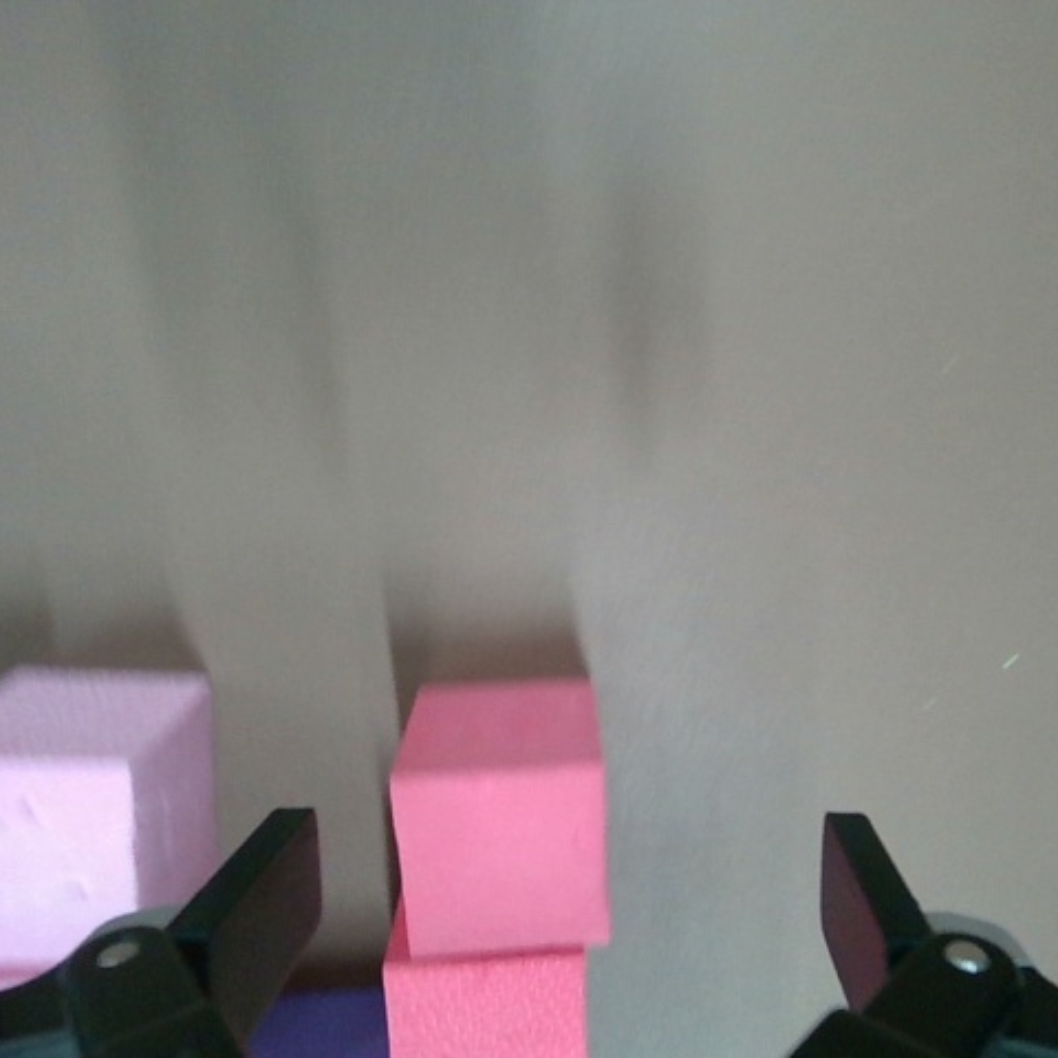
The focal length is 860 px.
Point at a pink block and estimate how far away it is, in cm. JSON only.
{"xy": [497, 772], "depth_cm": 22.6}
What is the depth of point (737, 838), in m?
0.316
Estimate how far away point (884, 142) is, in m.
0.265
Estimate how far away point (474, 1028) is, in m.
0.239
